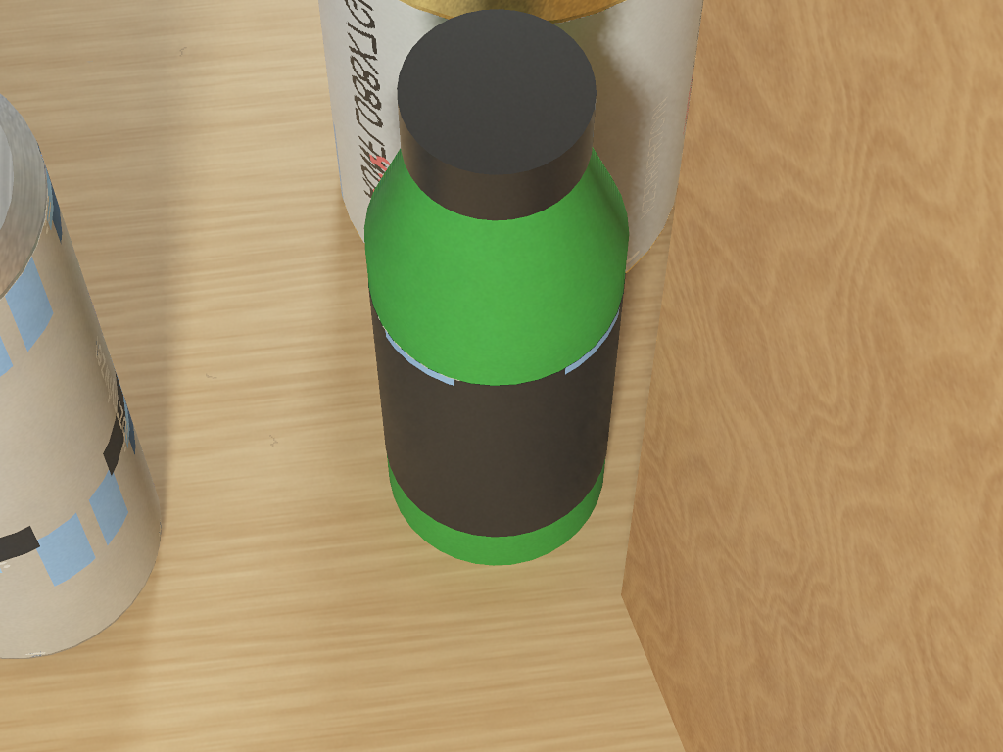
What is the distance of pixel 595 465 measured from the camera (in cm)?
42.1

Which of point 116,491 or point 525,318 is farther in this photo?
point 116,491

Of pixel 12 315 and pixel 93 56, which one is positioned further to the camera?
pixel 93 56

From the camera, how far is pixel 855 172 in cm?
22.9

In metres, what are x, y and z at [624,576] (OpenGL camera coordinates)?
(0.024, -0.039, -0.426)

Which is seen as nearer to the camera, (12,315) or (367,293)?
(12,315)

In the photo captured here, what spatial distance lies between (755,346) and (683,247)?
0.084ft

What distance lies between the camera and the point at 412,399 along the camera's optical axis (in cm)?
38.3

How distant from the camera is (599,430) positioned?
1.339ft

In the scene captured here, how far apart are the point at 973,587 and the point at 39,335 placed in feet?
0.53

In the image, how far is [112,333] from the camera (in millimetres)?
462

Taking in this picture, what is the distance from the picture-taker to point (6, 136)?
1.067 feet

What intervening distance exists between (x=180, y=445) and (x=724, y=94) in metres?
0.21

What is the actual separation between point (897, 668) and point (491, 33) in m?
0.12

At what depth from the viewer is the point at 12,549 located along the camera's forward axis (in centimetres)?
38.0

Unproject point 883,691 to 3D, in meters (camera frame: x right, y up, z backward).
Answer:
(0.049, -0.040, -0.278)

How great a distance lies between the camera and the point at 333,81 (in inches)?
16.73
